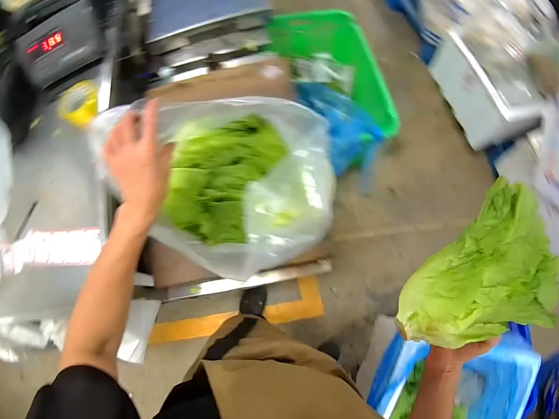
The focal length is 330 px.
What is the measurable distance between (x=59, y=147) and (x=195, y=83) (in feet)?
1.393

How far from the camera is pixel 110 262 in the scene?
1.142ft

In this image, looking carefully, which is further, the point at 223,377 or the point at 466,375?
the point at 466,375

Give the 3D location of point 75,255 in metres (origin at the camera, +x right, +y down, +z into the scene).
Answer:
(-0.431, 0.090, 0.583)

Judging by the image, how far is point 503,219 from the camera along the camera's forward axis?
288 mm

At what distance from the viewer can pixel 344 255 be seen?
134.9 centimetres

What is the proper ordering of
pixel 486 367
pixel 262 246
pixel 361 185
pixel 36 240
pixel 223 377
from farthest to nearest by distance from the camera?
pixel 361 185 > pixel 486 367 > pixel 36 240 > pixel 262 246 > pixel 223 377

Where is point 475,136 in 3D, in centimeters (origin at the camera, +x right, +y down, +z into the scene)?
(83.3, -32.4, 117.8)

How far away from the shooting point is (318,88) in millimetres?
1474

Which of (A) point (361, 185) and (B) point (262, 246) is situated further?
(A) point (361, 185)

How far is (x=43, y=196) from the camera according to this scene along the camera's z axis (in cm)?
63.1

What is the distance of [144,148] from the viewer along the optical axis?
388 millimetres

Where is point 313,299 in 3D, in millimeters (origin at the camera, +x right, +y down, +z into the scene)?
(142, 369, 1296)

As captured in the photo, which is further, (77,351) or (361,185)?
(361,185)

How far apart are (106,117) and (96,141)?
3.8 cm

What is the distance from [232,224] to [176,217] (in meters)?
0.170

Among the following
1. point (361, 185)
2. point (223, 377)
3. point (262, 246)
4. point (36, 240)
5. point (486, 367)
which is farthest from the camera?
point (361, 185)

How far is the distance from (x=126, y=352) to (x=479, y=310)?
1.015 metres

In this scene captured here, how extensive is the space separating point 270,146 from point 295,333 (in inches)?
36.61

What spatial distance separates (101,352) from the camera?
0.322 metres

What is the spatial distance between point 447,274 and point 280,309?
1.083 meters

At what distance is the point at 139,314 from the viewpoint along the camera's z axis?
3.008ft

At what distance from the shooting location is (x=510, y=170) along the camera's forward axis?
1.038 meters
